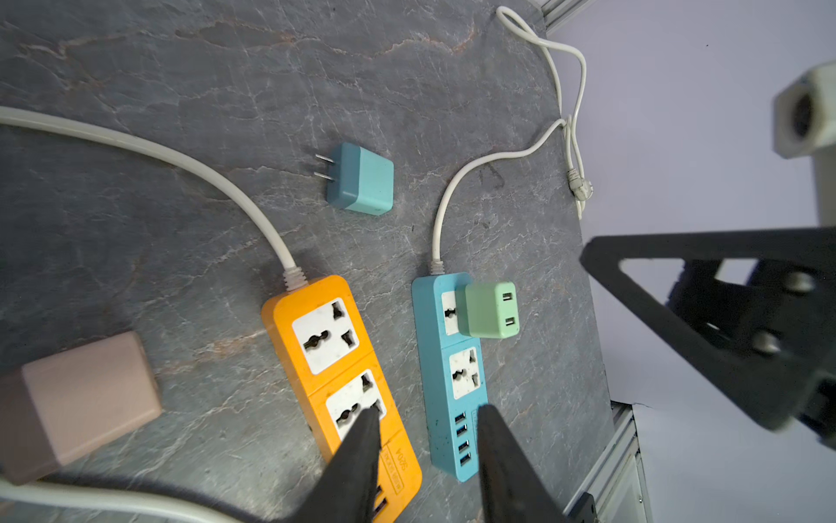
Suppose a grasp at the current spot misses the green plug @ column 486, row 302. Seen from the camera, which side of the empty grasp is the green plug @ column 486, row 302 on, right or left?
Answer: Right.
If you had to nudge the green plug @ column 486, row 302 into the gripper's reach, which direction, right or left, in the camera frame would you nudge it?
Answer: Left.
